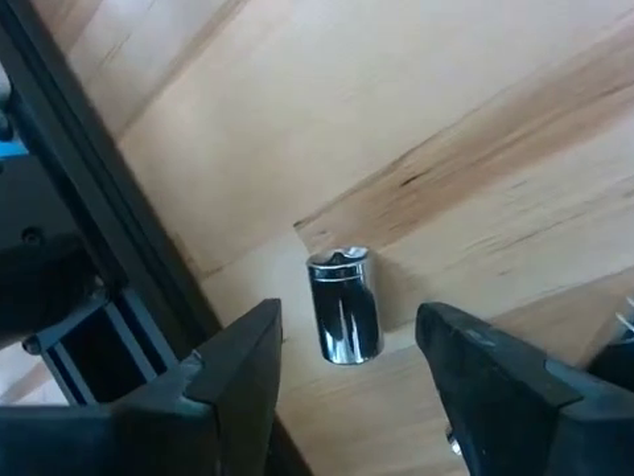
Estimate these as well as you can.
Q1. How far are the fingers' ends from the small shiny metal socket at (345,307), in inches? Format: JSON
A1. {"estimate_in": 0.4}

